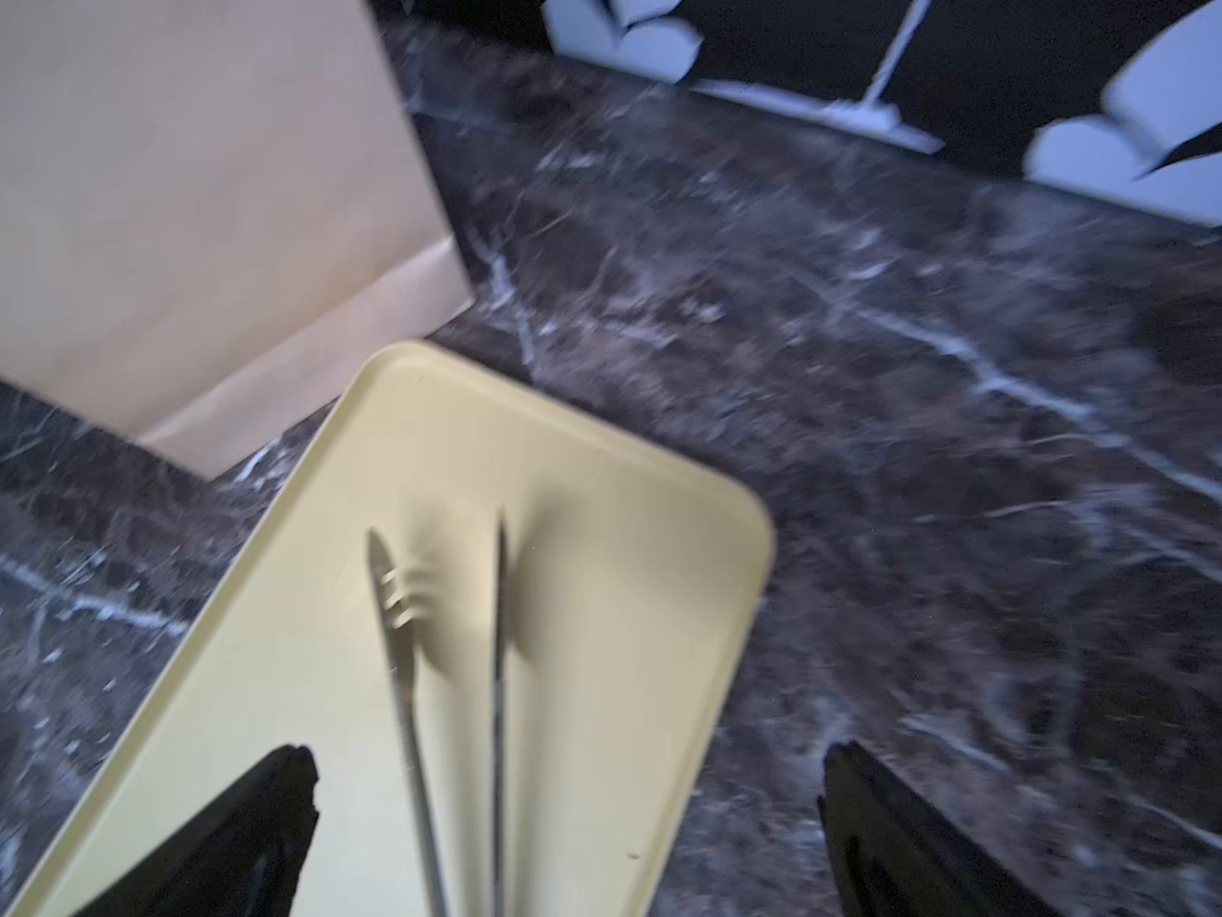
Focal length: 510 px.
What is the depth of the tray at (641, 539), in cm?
26.8
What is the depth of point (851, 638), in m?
0.269
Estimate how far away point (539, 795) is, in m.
0.254
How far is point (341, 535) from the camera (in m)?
0.305
